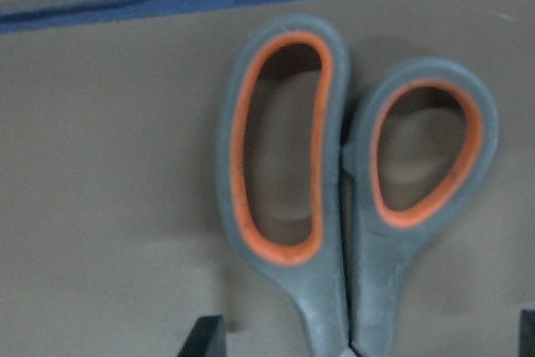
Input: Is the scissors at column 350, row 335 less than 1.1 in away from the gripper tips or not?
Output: Yes
